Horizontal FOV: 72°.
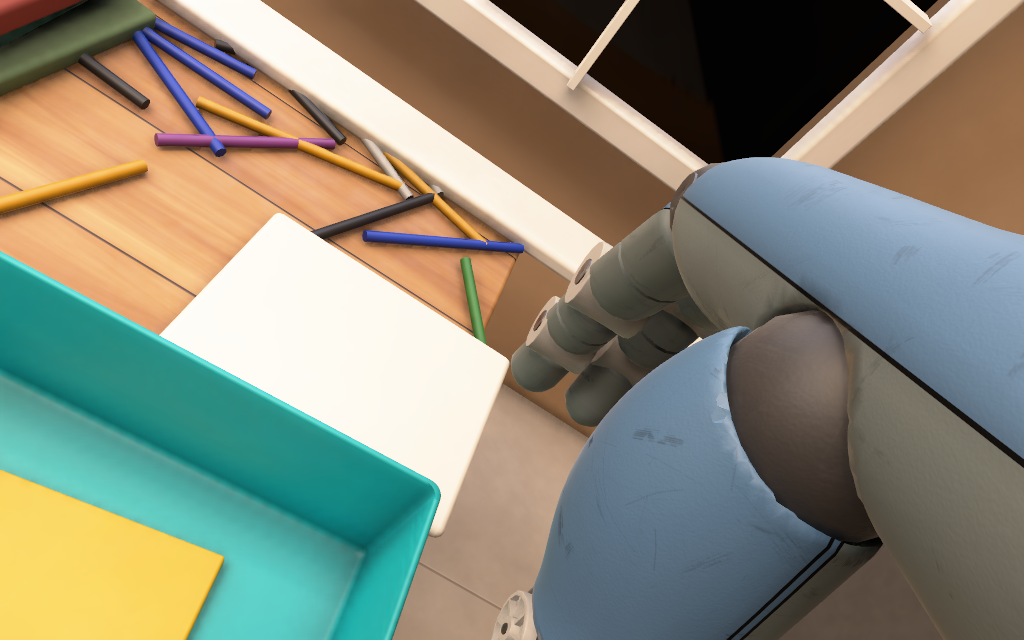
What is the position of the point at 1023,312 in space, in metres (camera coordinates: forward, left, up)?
(0.085, -0.061, 0.001)

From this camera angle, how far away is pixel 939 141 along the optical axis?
1.083 meters

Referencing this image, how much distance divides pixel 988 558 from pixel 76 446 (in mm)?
526

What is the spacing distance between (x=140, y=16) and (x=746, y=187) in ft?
2.445

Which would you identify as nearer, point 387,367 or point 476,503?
point 387,367

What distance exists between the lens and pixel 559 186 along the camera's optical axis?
1313 millimetres

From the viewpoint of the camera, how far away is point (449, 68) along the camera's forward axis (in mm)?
1220

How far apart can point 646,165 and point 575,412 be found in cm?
78.7

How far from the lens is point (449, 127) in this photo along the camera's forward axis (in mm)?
1295

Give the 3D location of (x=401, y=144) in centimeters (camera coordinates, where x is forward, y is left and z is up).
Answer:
(80.3, 12.5, 19.8)

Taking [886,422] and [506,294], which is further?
[506,294]

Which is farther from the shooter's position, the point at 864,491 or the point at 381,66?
the point at 381,66

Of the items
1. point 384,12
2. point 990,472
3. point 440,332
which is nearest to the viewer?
point 990,472

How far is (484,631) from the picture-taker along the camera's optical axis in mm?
1331

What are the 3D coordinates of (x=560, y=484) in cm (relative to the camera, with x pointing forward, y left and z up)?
(162.3, -11.1, -37.6)

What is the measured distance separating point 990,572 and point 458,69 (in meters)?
1.238

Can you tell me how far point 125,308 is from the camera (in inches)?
21.76

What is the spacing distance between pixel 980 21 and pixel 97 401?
964 mm

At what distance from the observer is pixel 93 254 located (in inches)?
22.21

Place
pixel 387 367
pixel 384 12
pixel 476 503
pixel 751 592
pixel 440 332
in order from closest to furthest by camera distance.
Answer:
pixel 751 592, pixel 387 367, pixel 440 332, pixel 384 12, pixel 476 503

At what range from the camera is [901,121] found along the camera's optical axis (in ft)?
3.539

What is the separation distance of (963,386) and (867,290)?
0.026 m

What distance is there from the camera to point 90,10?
67.8 centimetres
